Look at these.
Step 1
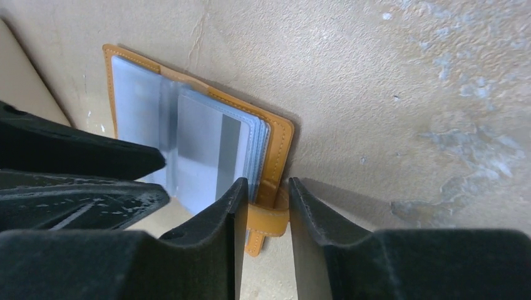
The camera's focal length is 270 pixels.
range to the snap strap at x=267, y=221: 15.0 cm
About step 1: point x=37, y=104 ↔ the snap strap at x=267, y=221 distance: 26.2 cm
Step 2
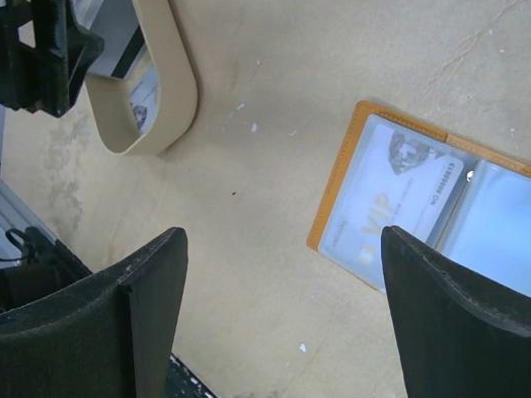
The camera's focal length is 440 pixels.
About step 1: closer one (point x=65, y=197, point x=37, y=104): Point x=65, y=197
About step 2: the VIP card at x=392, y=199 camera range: 24.9 cm
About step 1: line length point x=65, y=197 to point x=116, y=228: 3.4 cm
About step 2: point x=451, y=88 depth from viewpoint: 23.3 cm
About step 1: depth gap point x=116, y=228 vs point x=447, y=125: 4.4 cm
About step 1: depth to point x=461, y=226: 11.4 cm
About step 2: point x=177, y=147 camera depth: 39.4 cm
